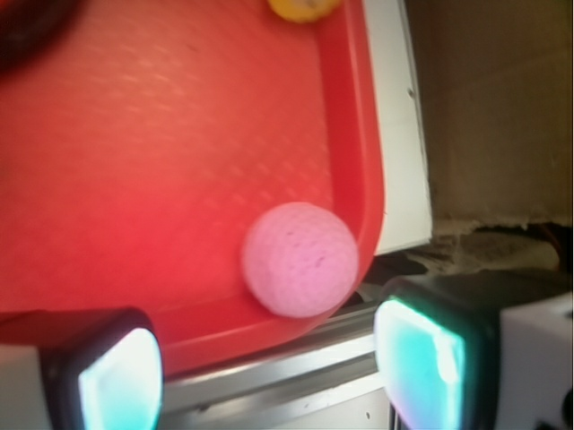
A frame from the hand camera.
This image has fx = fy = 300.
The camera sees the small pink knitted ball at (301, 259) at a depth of 9.4 cm.
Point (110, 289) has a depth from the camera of 10.7 cm.
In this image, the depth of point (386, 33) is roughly 15.1 cm.
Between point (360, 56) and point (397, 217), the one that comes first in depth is point (360, 56).
